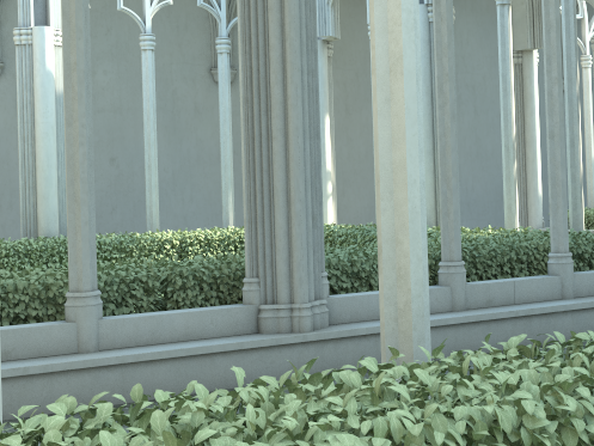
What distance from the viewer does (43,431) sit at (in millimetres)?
3006

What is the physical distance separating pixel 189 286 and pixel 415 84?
5.22 meters

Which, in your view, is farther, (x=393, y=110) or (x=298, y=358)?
(x=298, y=358)

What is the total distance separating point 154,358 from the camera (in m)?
7.98

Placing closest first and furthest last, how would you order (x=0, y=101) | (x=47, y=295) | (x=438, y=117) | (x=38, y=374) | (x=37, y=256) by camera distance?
(x=38, y=374)
(x=47, y=295)
(x=438, y=117)
(x=37, y=256)
(x=0, y=101)

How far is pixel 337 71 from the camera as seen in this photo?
2334 centimetres

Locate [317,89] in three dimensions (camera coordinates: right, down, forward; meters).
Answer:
(0.17, -1.13, 8.97)

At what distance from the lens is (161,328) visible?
8.37 meters

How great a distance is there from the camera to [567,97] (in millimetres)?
12307

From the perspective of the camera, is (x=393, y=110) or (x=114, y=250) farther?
(x=114, y=250)

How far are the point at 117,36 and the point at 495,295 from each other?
13.4m

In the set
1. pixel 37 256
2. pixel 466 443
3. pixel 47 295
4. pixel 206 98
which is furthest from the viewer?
pixel 206 98

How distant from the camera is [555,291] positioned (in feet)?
33.0

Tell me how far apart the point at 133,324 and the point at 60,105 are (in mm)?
8934

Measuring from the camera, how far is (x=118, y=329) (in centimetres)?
822

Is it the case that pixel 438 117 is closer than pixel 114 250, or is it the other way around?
pixel 438 117

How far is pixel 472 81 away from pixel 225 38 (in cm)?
905

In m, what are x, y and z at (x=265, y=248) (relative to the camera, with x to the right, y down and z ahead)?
(-0.25, 0.20, 8.70)

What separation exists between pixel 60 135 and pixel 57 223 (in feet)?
4.35

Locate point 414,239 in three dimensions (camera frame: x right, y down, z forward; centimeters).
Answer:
(44, 6, 394)

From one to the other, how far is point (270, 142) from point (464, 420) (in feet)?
19.7

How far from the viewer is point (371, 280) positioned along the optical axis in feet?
31.6

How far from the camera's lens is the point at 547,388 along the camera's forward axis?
9.93ft
